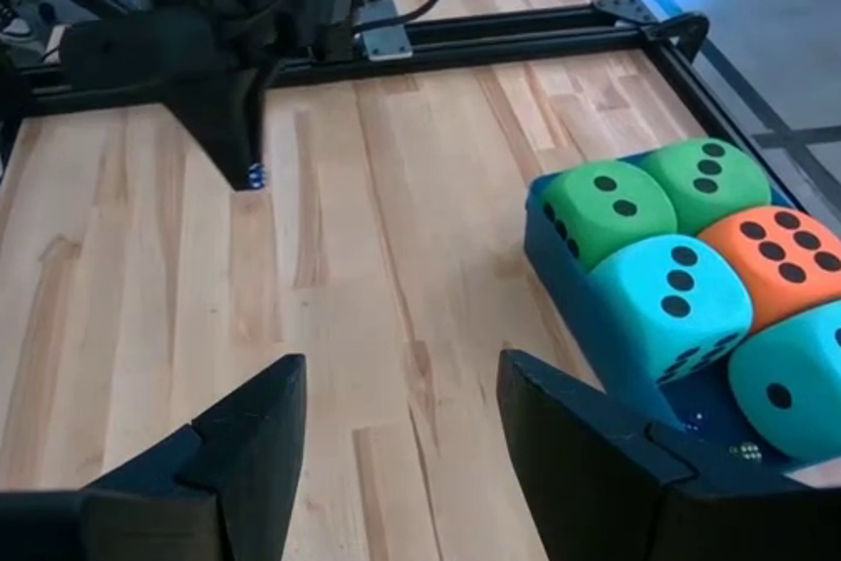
The lateral and vertical move bringing the gripper in line with the blue tray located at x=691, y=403 is 22 cm right and 15 cm down.
Only counting the approach direction, the blue tray is forward of the fingertip plane by 23 cm.
To be level with the teal die located at x=815, y=368, the gripper must still advance 19 cm.
The side of the gripper that the teal die located at x=815, y=368 is on is the right.
